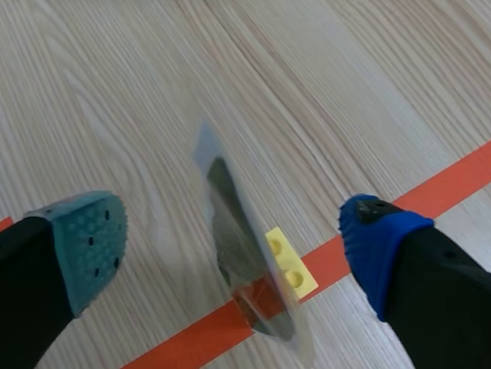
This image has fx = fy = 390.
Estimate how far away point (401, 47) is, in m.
0.25
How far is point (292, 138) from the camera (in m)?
0.23
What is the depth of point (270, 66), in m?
0.25
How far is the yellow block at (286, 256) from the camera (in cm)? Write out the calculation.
Physical size ≈ 3.9 cm
Edge pixels: (270, 231), (309, 293)
Size in pixels = √((309 − 270)² + (293 − 231)²) = 73 px
Depth = focal length × physical size / size in pixels = 390 × 3.9 / 73 = 20.8 cm
